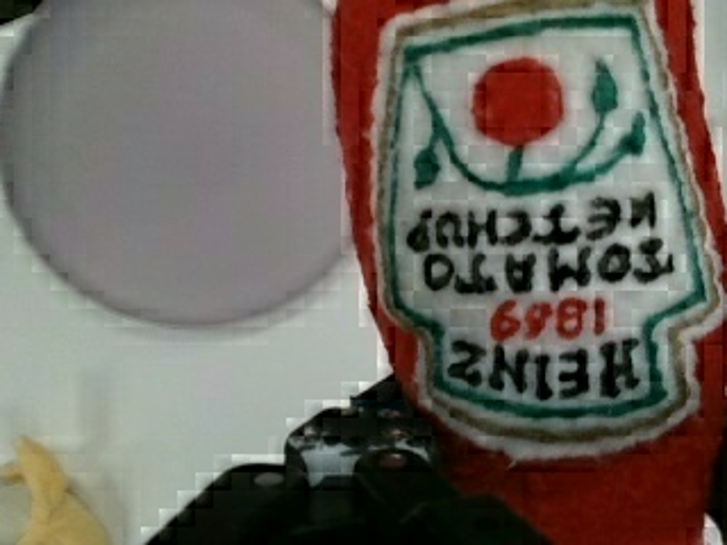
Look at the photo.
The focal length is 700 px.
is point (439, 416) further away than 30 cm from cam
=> nope
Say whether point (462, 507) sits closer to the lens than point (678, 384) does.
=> yep
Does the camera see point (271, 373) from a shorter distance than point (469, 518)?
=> nope
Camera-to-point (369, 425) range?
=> 13.5 cm
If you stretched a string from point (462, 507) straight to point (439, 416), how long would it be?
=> 5.4 cm
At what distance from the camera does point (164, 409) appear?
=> 45.7 cm
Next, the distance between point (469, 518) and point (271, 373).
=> 37.2 cm
